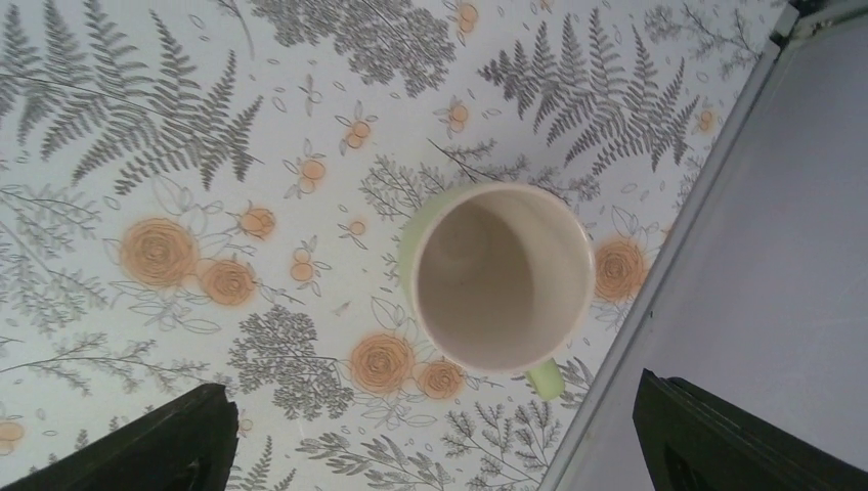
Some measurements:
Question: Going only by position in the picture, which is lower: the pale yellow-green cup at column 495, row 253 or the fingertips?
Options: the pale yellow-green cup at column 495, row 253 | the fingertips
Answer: the fingertips

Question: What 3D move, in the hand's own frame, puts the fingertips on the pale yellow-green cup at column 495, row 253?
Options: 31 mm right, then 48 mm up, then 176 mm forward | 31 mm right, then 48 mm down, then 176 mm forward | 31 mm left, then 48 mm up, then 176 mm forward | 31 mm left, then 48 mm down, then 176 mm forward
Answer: 31 mm right, then 48 mm down, then 176 mm forward

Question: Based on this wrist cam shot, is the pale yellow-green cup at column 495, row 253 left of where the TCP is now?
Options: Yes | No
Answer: No

